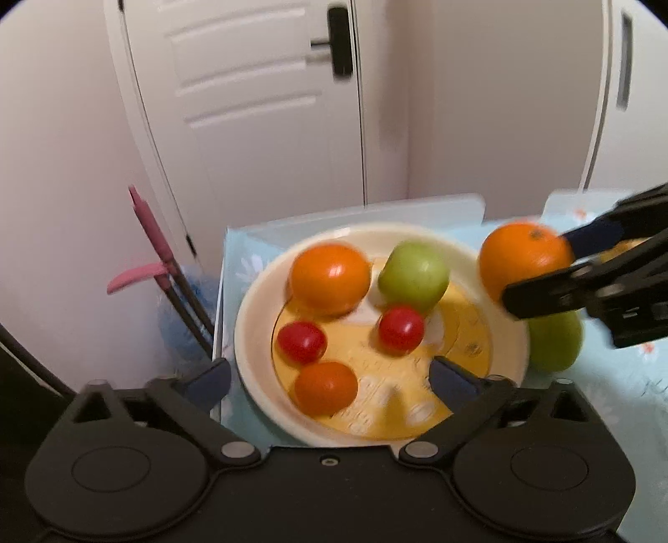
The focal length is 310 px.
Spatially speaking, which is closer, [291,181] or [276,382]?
[276,382]

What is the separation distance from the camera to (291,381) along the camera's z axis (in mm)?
199

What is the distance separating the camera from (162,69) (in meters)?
0.73

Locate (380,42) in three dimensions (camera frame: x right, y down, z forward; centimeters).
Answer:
(17.1, -84.1, 80.8)

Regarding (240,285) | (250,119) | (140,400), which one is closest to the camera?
(140,400)

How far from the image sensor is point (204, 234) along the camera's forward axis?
1.22m

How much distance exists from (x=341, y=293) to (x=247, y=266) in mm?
88

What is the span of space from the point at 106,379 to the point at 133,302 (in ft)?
0.93

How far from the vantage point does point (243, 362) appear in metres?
0.18

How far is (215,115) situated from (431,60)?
2.415 ft

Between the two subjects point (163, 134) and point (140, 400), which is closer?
point (140, 400)

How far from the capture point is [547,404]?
0.07 m

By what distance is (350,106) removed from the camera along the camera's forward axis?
38.08 inches

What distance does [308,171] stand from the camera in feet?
3.68

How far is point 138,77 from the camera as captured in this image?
0.72 m

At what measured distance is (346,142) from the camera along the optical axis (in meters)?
1.07

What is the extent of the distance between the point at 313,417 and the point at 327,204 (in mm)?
1145

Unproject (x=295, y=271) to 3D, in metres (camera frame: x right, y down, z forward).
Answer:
(-0.024, -0.012, 0.215)

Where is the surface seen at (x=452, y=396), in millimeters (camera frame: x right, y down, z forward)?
(48, 42, 110)

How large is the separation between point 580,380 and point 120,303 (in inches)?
37.61

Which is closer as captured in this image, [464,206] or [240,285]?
[240,285]

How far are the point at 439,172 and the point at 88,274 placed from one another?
42.23 inches

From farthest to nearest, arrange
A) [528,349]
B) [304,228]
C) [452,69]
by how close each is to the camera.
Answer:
[452,69], [304,228], [528,349]
